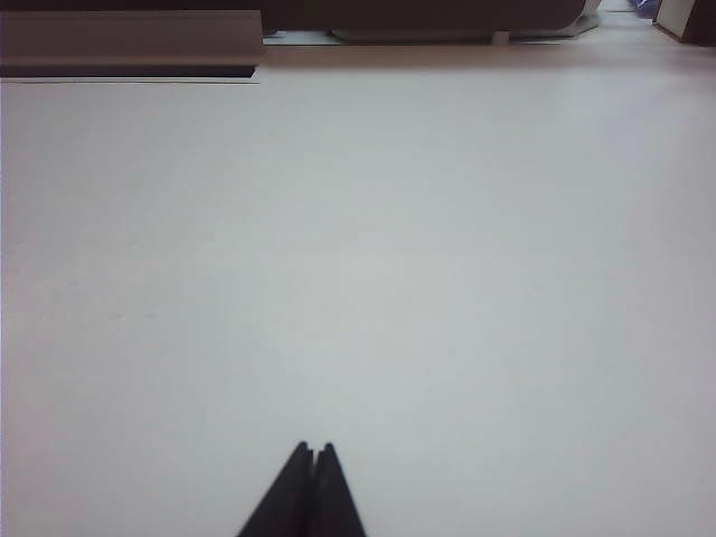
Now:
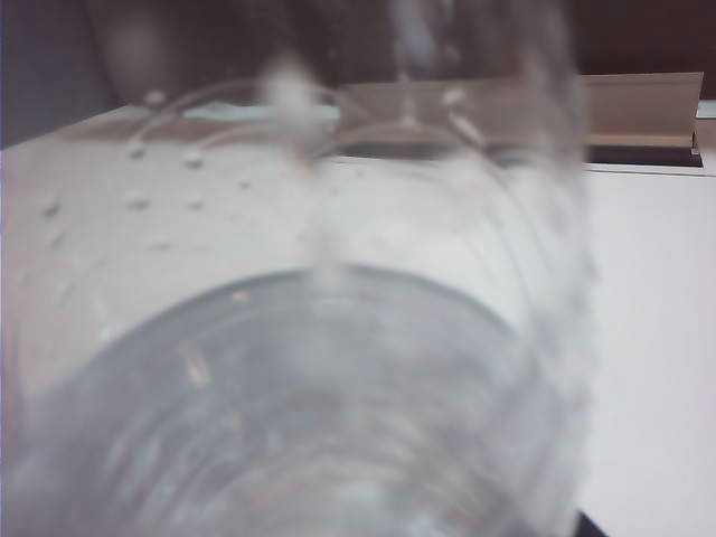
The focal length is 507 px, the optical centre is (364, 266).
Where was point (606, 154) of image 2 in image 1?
[198, 71]
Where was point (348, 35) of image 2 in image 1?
out of view
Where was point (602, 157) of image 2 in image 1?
[194, 72]
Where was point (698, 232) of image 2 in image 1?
[216, 117]
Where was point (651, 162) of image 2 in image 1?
[222, 75]
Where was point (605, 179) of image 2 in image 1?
[185, 88]
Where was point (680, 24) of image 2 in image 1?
out of view
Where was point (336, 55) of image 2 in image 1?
out of view
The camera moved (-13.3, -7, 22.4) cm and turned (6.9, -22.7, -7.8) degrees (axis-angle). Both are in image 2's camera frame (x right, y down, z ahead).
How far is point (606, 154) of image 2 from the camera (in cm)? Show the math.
Same point in image 1: (198, 71)
Lens distortion: small
Corrected for the turn = (198, 71) rotated by (-6.9, 22.7, 7.8) degrees = (428, 139)
Parallax in x = 428 - 606 = -178 px
Pixels from centre = 428 - 364 = 64 px
Depth = (focal length * move right - pixels from centre * move ahead) / parallax = (507 * (-13.3) - 64 * 22.4) / (-178) = (-6743.1 - 1433.6) / (-178) = -8176.7 / (-178) = 45.9 cm
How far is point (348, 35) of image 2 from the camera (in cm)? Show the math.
Same point in image 1: out of view, so can't triangulate
Depth ~ 58.7 cm
